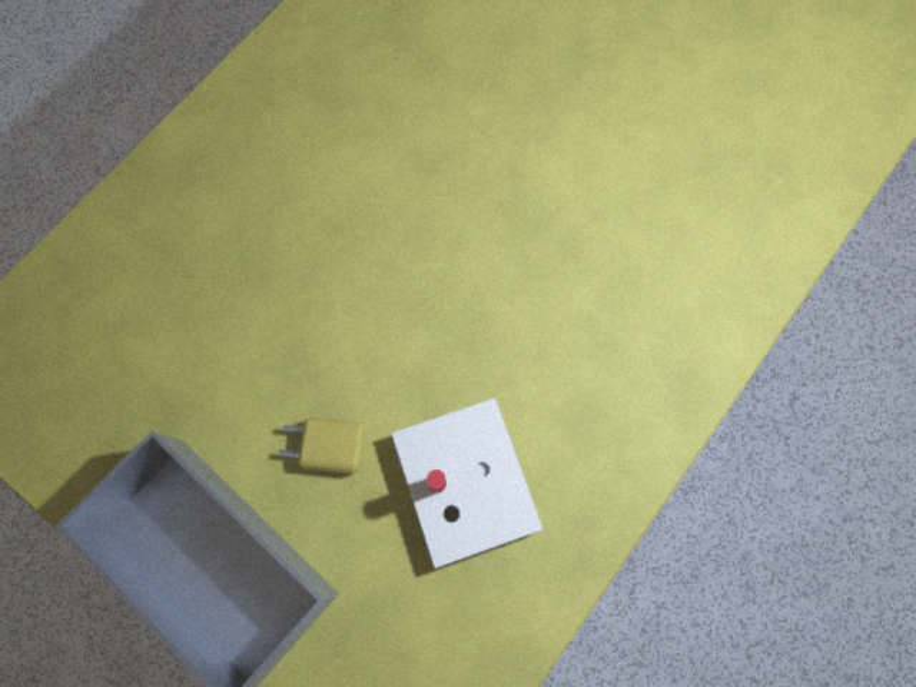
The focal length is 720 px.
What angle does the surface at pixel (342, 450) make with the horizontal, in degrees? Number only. 0
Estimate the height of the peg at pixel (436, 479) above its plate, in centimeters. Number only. 5
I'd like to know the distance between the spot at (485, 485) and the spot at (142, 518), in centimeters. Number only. 26
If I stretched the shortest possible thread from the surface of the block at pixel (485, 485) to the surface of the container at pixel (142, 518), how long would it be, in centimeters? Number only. 7
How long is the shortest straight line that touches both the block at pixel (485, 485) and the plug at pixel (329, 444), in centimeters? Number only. 2
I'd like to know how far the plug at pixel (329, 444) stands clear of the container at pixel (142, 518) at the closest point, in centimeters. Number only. 4
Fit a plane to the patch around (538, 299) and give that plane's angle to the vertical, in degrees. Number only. 90
